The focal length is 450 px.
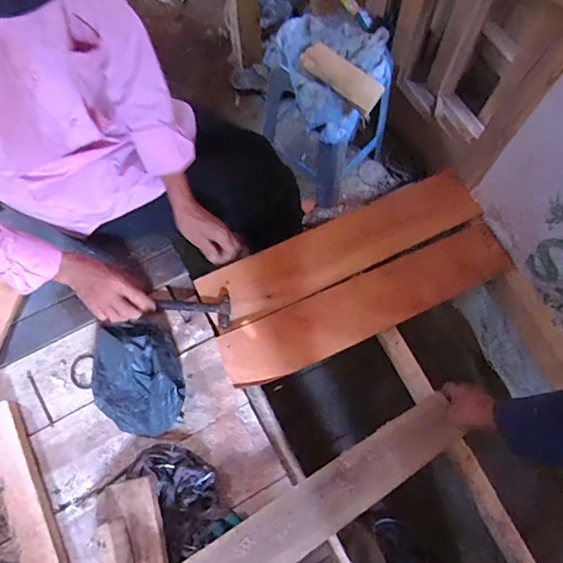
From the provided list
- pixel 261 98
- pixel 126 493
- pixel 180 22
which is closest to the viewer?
pixel 126 493

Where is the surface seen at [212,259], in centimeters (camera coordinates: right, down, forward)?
(-12.9, -4.1, 84.4)

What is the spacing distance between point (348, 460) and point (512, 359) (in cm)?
54.9

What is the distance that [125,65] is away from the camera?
0.71 metres

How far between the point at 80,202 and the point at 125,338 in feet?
0.83

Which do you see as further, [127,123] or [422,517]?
[422,517]

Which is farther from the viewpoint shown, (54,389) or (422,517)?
(422,517)

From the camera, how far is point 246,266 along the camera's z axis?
927 mm

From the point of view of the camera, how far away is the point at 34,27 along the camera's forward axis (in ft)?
1.95

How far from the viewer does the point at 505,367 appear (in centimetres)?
111.0

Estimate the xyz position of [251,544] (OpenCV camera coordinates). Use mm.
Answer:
(-45, 394, 675)

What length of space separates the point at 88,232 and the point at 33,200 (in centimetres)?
13.4

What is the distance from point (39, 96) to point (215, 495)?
682 millimetres

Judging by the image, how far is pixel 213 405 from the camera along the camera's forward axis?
823 mm

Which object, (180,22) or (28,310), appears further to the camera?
(180,22)

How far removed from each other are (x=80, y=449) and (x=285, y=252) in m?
0.54

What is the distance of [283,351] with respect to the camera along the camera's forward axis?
85.3 cm

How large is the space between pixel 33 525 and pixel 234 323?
46.6 centimetres

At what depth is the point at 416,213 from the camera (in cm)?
98.7

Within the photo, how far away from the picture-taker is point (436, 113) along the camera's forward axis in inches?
59.98

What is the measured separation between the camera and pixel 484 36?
1.29 meters

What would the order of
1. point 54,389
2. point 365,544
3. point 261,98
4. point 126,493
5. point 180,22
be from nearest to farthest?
point 126,493
point 54,389
point 365,544
point 261,98
point 180,22

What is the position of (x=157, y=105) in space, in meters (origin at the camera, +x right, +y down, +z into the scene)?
(-0.209, -0.297, 0.760)
